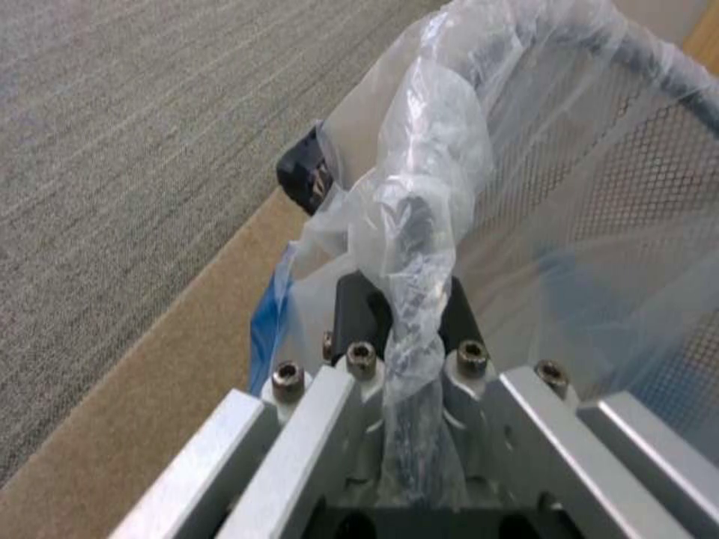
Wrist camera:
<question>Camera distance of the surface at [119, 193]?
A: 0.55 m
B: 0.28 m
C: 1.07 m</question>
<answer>A</answer>
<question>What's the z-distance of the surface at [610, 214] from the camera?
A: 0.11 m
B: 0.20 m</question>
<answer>B</answer>
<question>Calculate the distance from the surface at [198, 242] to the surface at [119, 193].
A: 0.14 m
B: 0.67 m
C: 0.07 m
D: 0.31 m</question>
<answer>A</answer>
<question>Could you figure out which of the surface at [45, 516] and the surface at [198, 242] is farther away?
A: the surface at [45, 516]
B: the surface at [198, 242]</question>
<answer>B</answer>
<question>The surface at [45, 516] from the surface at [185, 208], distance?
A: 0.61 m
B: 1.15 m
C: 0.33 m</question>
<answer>C</answer>
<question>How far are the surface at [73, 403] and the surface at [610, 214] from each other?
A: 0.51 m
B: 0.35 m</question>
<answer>A</answer>
